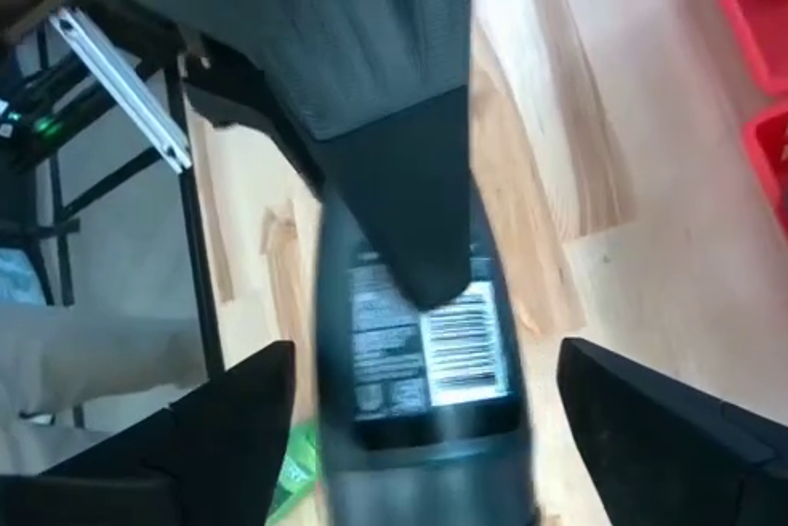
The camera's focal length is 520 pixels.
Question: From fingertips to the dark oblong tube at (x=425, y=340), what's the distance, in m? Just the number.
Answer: 0.017

